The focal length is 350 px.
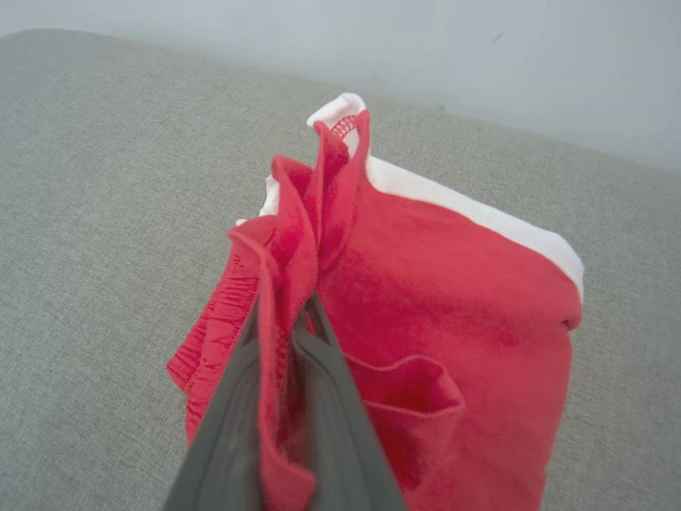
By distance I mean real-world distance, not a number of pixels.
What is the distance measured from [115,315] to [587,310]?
0.854 feet

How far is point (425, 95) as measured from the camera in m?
0.449

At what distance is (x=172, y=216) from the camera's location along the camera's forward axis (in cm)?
21.9

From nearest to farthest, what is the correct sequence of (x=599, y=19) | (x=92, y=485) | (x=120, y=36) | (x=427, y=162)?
(x=92, y=485)
(x=427, y=162)
(x=599, y=19)
(x=120, y=36)

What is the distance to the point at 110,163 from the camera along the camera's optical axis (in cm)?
24.4

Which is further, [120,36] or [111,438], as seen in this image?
[120,36]

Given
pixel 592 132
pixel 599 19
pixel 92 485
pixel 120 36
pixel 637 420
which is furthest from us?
pixel 120 36

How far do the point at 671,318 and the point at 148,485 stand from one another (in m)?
0.280

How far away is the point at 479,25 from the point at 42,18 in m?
0.688

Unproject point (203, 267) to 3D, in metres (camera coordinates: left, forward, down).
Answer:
(0.082, 0.200, 0.007)

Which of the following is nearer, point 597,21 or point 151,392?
point 151,392

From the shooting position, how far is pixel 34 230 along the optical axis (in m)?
0.213

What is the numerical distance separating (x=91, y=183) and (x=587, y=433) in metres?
0.330

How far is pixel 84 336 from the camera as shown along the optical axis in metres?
0.178

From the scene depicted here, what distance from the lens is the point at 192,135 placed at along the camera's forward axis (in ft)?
0.859

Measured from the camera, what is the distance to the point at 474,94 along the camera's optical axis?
430mm

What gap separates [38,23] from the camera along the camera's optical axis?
55.5 cm

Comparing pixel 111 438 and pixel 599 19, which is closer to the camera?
pixel 111 438

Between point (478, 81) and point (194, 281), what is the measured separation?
0.386 meters

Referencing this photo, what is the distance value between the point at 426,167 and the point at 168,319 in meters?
0.194

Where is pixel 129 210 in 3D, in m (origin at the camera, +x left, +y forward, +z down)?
(0.142, 0.221, -0.031)

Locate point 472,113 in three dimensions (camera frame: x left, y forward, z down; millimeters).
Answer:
(-156, 447, -169)

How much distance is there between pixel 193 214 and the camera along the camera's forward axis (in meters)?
0.220
